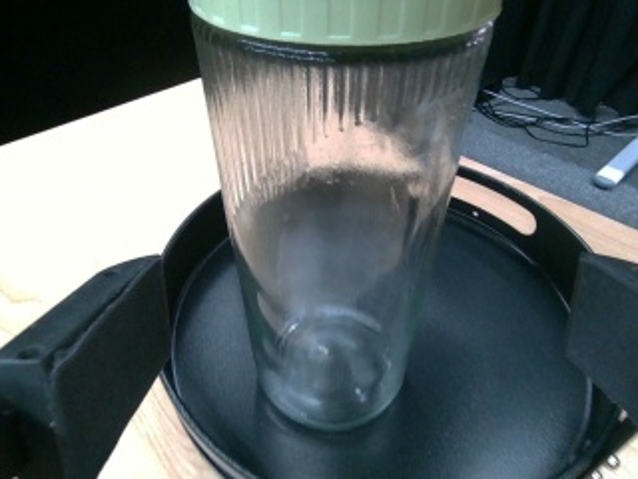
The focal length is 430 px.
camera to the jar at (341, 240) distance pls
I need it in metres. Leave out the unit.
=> 0.137
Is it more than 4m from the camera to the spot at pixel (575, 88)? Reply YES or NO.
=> NO.
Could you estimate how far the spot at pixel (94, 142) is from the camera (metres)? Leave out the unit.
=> 0.413
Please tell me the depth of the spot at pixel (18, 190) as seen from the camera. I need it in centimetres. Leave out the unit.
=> 36.0
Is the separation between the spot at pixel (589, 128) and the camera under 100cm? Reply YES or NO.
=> NO.
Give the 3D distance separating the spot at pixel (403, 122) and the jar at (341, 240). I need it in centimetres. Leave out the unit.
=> 4.1
